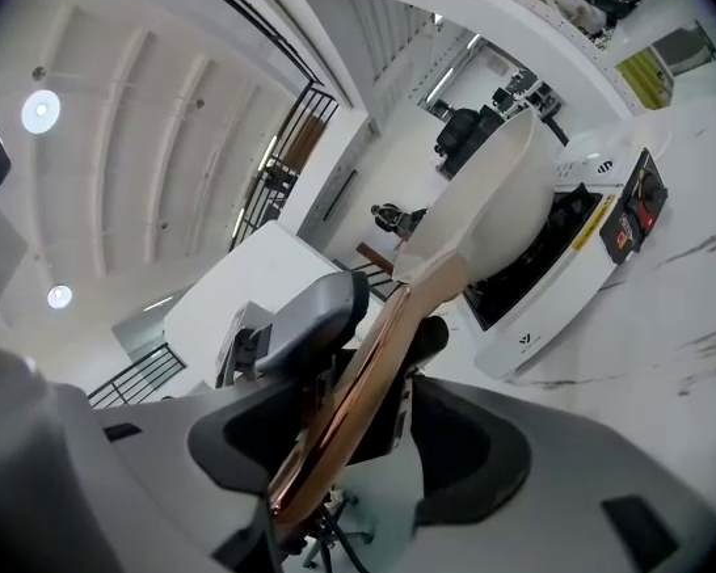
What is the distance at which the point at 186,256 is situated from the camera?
17.703ft

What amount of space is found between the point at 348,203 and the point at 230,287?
284.9cm

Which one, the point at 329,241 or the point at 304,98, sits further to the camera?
the point at 329,241

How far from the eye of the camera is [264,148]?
5.108 meters

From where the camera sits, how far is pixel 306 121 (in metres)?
2.683

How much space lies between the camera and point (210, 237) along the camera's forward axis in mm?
5816

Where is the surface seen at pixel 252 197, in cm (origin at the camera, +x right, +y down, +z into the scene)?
(-208.5, -176.1, 342.6)

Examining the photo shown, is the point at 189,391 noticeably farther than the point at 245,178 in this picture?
No

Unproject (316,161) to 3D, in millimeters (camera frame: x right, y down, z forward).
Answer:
(-648, -1976, 2785)

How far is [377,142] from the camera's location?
3.437m

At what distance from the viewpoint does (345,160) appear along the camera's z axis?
3012 millimetres

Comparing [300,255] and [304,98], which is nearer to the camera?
[300,255]

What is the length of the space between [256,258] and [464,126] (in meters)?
2.175

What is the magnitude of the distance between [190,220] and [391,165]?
228.70 inches

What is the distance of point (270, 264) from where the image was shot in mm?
1964

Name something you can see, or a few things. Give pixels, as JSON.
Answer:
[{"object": "handle", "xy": [363, 362]}]

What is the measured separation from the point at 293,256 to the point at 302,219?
5.170ft

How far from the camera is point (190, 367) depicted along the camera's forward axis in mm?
3331
